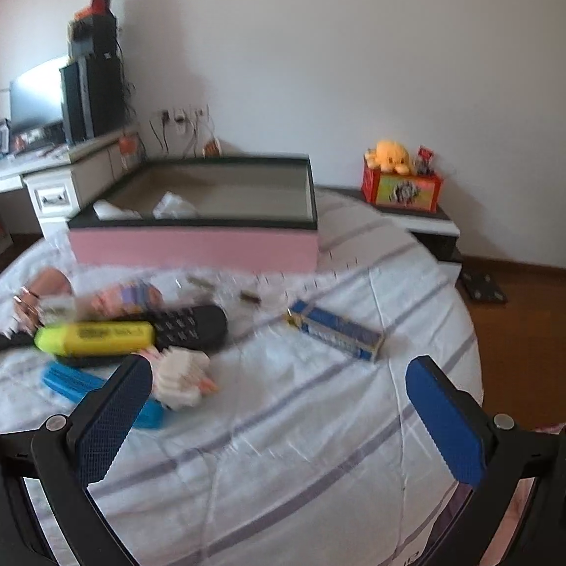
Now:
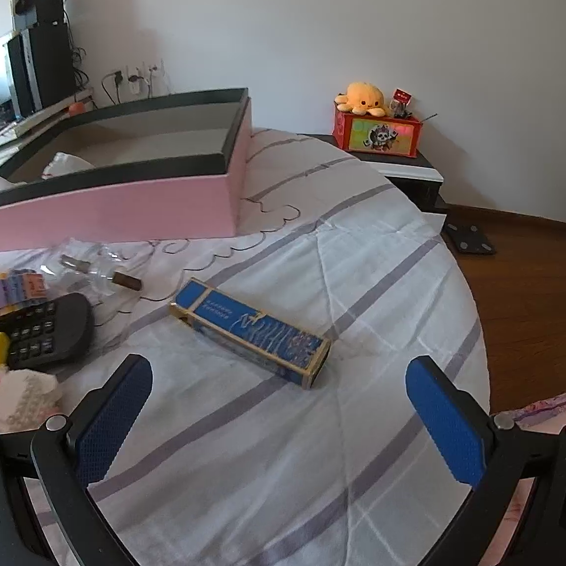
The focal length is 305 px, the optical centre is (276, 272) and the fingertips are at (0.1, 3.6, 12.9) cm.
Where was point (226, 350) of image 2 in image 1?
[321, 340]
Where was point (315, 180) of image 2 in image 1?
[365, 238]
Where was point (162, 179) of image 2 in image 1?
[265, 230]
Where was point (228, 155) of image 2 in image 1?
[316, 221]
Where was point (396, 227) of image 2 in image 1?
[421, 273]
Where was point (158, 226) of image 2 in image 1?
[257, 262]
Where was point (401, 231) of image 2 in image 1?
[425, 276]
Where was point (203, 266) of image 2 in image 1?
[300, 292]
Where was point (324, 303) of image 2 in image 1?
[378, 317]
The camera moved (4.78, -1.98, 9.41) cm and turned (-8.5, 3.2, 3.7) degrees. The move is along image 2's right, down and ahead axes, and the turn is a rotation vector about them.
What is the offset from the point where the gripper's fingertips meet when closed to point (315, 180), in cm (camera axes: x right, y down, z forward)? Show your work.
In image 1: (365, 238)
Lens distortion: too large to triangulate
Depth: about 25.2 cm
Right of the camera: about 3.4 cm
Down from the camera: about -7.9 cm
Offset = (right, down, depth) - fingertips = (3.4, -7.9, 25.2) - (0.1, 3.6, 12.9) = (3.3, -11.5, 12.3) cm
Would closing now pinch that exact spot? no
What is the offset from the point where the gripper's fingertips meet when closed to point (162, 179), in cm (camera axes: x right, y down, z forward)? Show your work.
In image 1: (265, 230)
Lens distortion: too large to triangulate
Depth: about 16.9 cm
Right of the camera: about -6.9 cm
Down from the camera: about -5.6 cm
Offset = (right, down, depth) - fingertips = (-6.9, -5.6, 16.9) - (0.1, 3.6, 12.9) = (-7.0, -9.2, 4.0) cm
Would closing now pinch that exact spot? no
